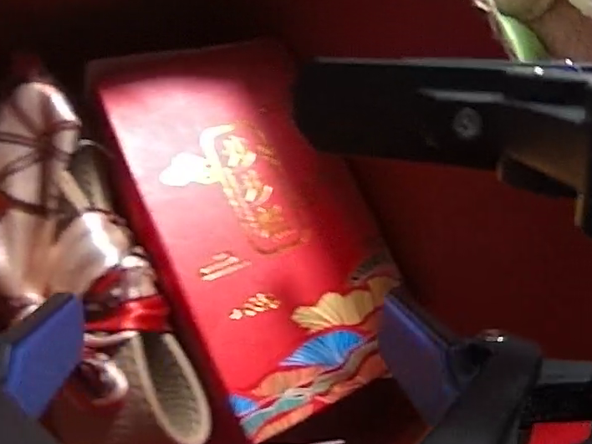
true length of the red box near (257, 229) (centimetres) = 12.8
